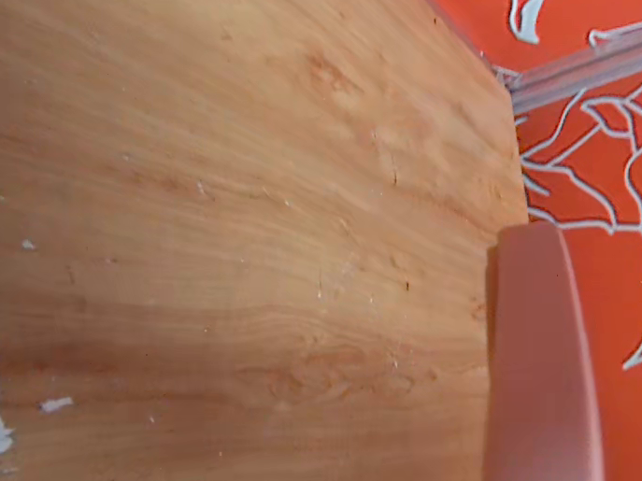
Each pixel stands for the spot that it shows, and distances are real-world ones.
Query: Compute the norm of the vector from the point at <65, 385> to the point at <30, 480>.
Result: 1.2 in.
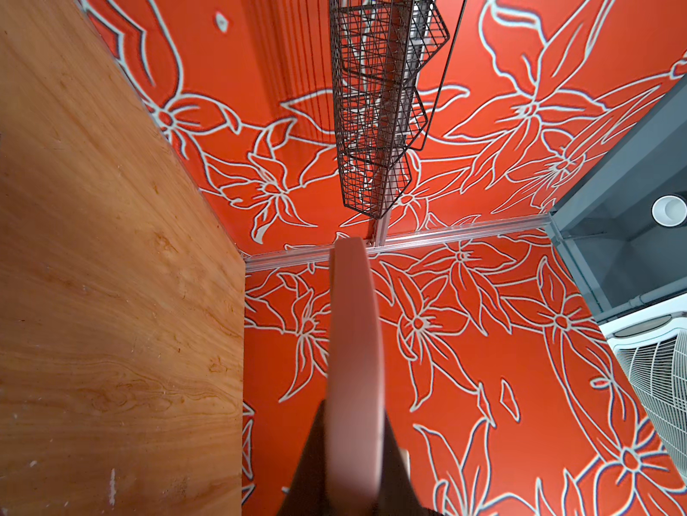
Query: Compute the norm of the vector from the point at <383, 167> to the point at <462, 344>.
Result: 19.2 in.
